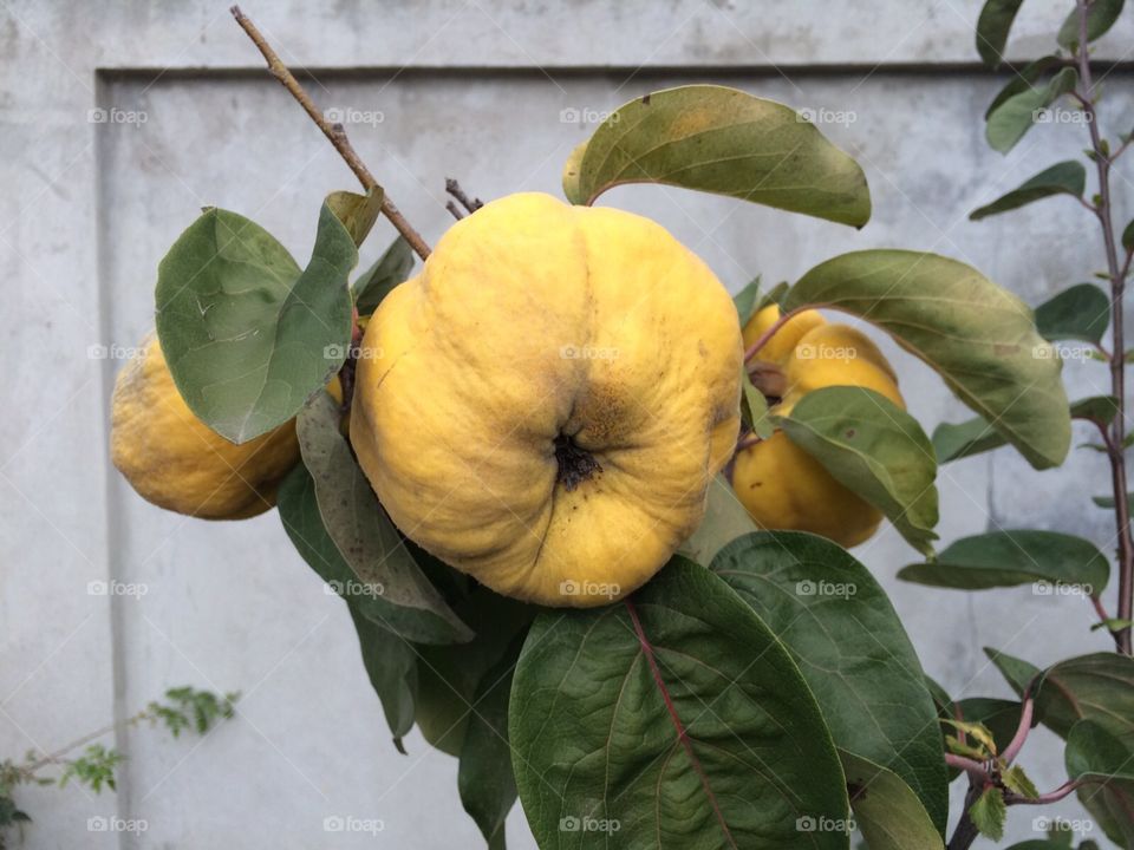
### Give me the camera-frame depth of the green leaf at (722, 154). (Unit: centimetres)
40

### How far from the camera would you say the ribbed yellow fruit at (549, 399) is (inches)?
13

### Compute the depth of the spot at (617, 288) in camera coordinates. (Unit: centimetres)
33

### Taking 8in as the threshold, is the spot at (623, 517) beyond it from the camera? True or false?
true

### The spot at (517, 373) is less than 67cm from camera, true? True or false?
true

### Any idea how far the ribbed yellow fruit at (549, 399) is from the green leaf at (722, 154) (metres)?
0.11

